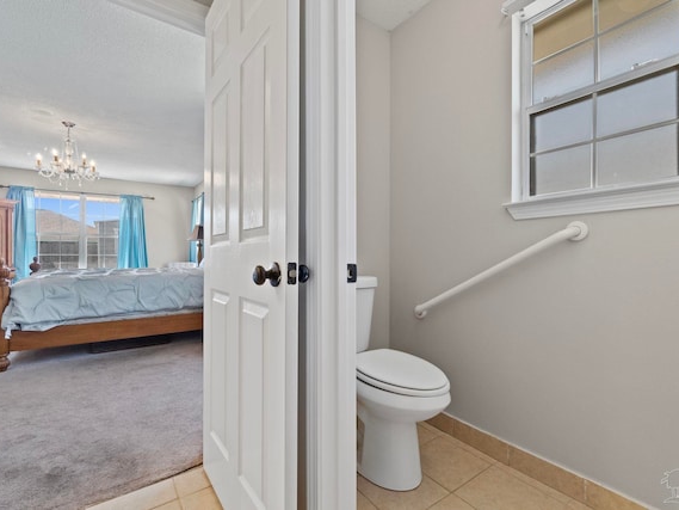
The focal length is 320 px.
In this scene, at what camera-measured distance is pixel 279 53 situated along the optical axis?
0.81 meters

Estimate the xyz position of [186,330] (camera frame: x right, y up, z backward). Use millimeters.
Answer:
(-1558, -769, -3328)

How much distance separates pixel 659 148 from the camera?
1.07 metres

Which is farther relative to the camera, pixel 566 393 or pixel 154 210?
pixel 154 210

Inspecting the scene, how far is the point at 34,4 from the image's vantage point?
74.2 inches

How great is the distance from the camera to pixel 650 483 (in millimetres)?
1033

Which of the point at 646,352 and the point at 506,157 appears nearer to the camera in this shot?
the point at 646,352

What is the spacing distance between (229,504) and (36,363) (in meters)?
2.75

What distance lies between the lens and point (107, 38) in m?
2.21

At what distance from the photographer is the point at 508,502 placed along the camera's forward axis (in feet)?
3.91

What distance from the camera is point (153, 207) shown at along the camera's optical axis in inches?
255

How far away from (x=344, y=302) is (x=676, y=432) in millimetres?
1159

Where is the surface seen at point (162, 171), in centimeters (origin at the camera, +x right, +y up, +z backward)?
(-303, 144, -561)

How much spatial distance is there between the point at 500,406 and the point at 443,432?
0.38 metres

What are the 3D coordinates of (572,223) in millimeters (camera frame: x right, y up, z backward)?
(892, 119, -1212)

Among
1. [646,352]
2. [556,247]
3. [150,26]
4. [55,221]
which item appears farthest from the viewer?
[55,221]

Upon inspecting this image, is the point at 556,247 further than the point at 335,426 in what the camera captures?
Yes

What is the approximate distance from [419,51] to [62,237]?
21.9ft

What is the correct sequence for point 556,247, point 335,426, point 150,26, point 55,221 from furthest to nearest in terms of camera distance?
point 55,221
point 150,26
point 556,247
point 335,426

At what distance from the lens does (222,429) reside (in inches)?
46.0

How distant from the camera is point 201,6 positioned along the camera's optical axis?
141 cm

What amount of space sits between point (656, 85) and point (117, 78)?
346cm

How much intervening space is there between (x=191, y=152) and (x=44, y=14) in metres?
2.67
